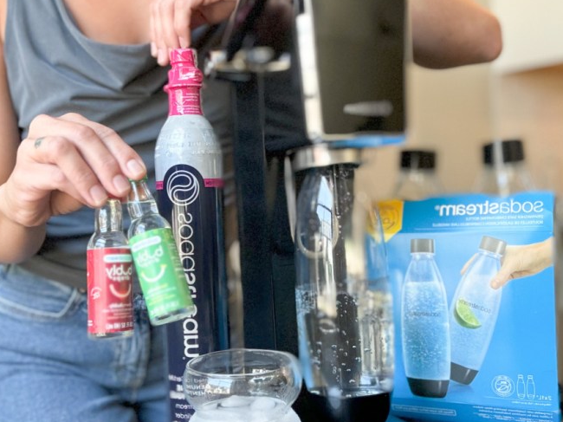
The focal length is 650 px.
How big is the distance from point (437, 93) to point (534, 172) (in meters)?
0.67

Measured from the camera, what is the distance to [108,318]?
493mm

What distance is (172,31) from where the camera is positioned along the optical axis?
66cm

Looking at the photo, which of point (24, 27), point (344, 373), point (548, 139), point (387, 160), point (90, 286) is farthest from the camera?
point (548, 139)

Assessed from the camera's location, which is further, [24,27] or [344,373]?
[24,27]

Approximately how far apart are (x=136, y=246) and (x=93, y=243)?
0.18 ft

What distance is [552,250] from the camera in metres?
0.64

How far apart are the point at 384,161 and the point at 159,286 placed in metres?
1.78

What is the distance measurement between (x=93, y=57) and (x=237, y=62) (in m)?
0.26

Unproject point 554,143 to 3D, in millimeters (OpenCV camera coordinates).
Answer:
(1123, -277, 2753)

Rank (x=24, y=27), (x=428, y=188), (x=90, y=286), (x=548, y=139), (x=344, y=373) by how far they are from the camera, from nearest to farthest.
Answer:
1. (x=90, y=286)
2. (x=344, y=373)
3. (x=24, y=27)
4. (x=428, y=188)
5. (x=548, y=139)

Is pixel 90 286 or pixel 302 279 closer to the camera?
pixel 90 286

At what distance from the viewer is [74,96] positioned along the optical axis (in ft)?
2.65

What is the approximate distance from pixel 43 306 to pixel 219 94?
1.17 feet

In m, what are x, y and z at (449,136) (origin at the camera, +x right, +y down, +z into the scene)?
(0.60, -0.27, 2.38)

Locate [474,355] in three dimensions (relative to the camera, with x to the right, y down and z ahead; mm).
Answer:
(191, 144, 654)

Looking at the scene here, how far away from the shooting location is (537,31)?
243 cm

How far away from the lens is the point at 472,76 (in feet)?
8.05

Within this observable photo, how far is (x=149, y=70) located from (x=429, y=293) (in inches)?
17.4

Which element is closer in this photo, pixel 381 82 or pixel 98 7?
pixel 381 82

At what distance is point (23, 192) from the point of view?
569 millimetres

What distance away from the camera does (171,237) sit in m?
0.50

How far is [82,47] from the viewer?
32.0 inches
